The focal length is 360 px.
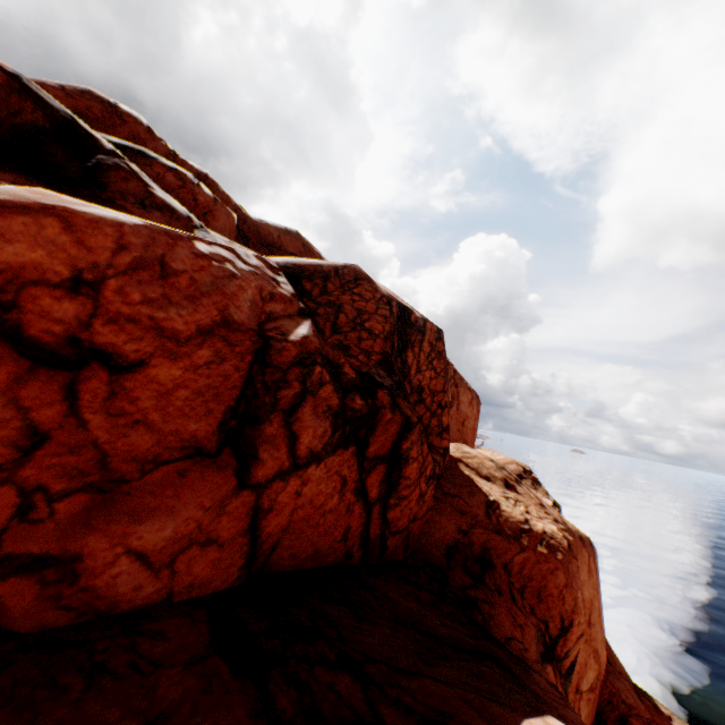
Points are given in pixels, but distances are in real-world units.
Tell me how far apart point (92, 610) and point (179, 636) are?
1179 mm

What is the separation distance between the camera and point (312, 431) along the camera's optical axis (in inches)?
289

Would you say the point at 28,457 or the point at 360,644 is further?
the point at 360,644

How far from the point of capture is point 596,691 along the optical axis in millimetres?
17984

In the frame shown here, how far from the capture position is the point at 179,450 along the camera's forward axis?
611cm

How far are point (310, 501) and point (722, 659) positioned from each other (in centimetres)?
5319

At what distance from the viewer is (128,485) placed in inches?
218

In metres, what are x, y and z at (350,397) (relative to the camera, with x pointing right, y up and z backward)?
(-0.27, -0.78, -8.23)

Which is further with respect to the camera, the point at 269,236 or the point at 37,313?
the point at 269,236

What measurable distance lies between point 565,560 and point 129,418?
14.3 metres

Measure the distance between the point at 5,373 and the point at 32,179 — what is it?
885cm

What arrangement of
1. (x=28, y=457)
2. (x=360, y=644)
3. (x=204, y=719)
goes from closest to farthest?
(x=204, y=719)
(x=28, y=457)
(x=360, y=644)

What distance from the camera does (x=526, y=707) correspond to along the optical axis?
4738mm

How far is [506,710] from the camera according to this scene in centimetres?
455

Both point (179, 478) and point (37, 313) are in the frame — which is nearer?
point (37, 313)

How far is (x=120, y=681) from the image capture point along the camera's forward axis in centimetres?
419

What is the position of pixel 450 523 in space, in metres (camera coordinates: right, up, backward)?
(2.90, -5.34, -11.98)

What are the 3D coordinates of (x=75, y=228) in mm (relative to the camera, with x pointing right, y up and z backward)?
(-3871, 1810, -4887)

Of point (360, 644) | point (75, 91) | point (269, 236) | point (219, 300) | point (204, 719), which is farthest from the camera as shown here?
point (269, 236)

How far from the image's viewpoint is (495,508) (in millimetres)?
13367

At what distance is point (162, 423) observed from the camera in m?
5.95

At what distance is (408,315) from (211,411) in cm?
722

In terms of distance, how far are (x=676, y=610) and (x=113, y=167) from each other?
226 feet
